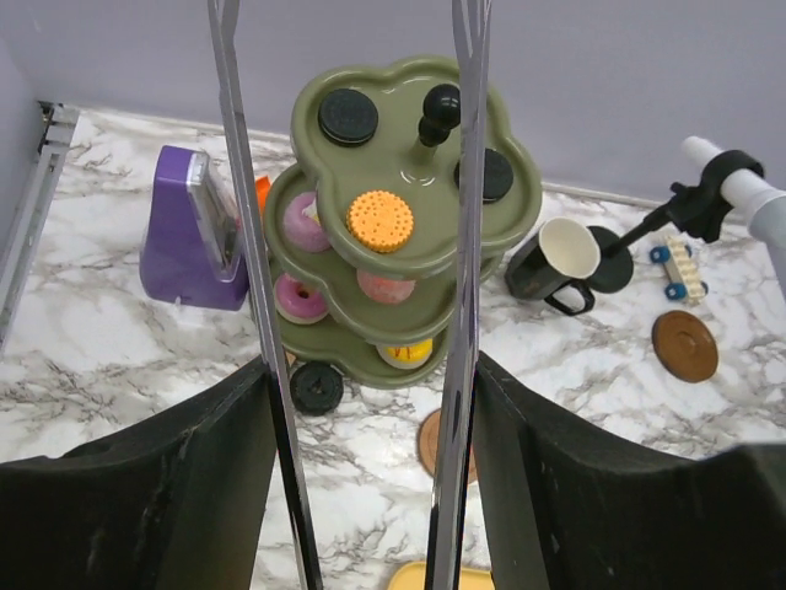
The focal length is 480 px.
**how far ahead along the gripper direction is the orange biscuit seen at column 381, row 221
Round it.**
18 centimetres along the approach axis.

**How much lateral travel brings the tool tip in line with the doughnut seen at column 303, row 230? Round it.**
8 centimetres to the left, more or less.

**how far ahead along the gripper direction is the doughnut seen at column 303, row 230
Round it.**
Approximately 25 centimetres.

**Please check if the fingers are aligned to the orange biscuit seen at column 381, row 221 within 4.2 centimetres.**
no

